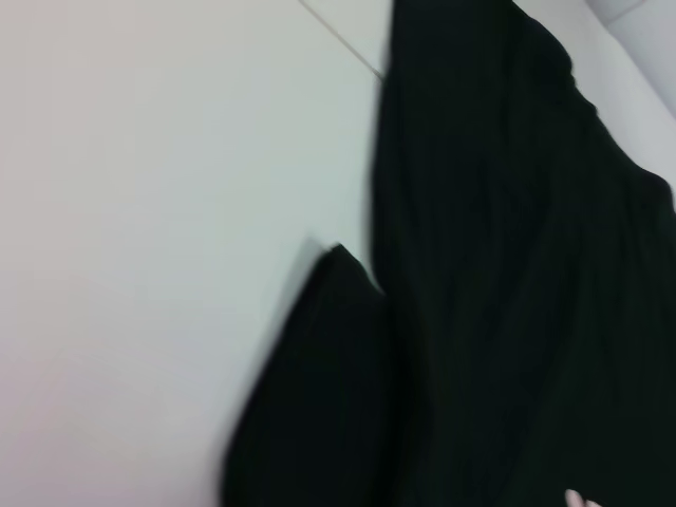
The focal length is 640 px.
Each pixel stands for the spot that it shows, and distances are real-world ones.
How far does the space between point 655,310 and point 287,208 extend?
42.7 centimetres

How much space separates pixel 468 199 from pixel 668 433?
250 millimetres

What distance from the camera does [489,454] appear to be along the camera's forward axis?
0.30 m

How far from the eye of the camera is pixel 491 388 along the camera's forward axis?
32.4cm

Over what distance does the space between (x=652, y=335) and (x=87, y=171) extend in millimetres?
487

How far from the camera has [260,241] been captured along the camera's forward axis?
0.846 feet

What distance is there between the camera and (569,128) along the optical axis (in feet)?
1.93

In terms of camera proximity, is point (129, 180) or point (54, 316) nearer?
point (54, 316)

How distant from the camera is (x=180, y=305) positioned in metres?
0.22

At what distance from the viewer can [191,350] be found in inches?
8.42

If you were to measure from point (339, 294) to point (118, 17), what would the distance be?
0.462 ft

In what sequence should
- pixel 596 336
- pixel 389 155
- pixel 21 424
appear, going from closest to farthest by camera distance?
1. pixel 21 424
2. pixel 389 155
3. pixel 596 336

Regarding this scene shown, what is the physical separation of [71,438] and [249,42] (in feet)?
0.66

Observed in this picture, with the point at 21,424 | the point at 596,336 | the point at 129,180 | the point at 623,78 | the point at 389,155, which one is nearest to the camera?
the point at 21,424

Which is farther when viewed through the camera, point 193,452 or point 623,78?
point 623,78

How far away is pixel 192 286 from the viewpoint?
0.22 metres

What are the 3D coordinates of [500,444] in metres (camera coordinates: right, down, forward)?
(0.081, 0.090, 0.311)

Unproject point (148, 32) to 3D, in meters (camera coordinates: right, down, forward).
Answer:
(-0.073, -0.090, 0.259)

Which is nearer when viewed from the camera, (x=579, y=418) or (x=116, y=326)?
(x=116, y=326)

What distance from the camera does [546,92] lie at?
0.57 metres

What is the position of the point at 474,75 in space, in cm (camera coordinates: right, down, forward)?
(10.6, -13.5, 47.9)

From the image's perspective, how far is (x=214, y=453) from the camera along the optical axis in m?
0.20

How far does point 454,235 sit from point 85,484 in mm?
247
